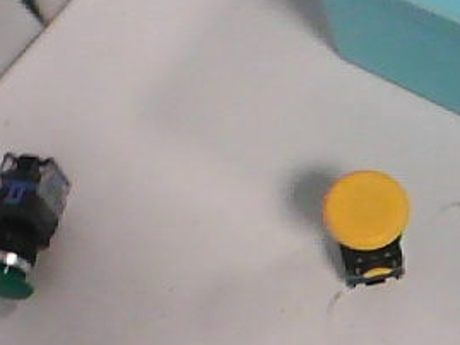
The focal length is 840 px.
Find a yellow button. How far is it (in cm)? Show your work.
Pixel: (368, 207)
Opposite edges: (324, 210), (409, 210)
Span in pixels = 409 − 324 = 85 px
Physical span ≈ 3.8 cm
Depth = focal length × physical span / span in pixels = 840 × 3.8 / 85 = 37.6 cm
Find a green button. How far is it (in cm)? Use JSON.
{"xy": [7, 282], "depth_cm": 44.2}
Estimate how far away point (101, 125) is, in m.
0.50
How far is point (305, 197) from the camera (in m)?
0.46
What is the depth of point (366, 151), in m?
0.47
